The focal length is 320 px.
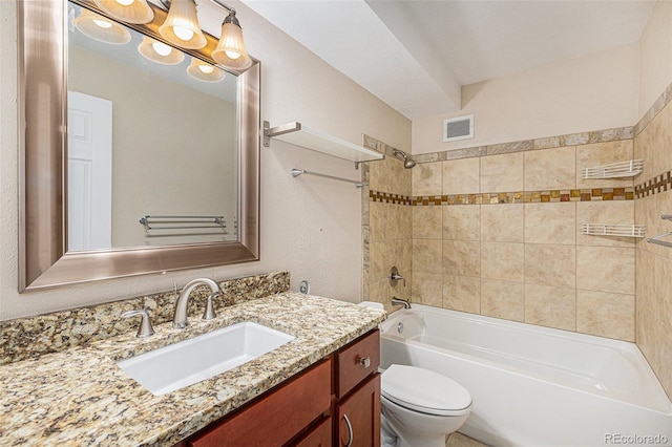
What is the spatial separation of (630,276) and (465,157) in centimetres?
136

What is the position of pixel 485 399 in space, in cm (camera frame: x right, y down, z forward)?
(84, 99, 178)

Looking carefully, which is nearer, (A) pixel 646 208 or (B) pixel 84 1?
(B) pixel 84 1

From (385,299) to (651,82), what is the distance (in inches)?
82.5

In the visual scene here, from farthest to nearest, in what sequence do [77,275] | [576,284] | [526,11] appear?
[576,284]
[526,11]
[77,275]

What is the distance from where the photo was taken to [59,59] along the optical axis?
3.01 ft

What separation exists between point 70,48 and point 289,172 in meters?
0.94

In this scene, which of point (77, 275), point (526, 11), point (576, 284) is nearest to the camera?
point (77, 275)

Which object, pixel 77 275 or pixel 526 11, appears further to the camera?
pixel 526 11

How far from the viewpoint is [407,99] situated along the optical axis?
8.06 ft

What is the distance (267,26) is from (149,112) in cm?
79

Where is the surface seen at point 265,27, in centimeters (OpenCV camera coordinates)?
(-35, -97, 156)

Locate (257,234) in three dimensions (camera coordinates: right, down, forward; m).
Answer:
(-0.37, 0.05, 1.49)

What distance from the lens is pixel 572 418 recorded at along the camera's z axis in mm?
1556

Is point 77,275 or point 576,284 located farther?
point 576,284

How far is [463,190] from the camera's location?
2680 mm

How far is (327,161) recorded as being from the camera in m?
1.95

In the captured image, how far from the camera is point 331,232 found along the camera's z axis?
197cm

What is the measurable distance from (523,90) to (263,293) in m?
2.44

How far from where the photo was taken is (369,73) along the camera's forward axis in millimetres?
2062

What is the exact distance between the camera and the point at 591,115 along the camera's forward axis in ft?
7.17

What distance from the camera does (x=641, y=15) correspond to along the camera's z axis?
179 cm

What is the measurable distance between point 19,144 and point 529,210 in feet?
9.14
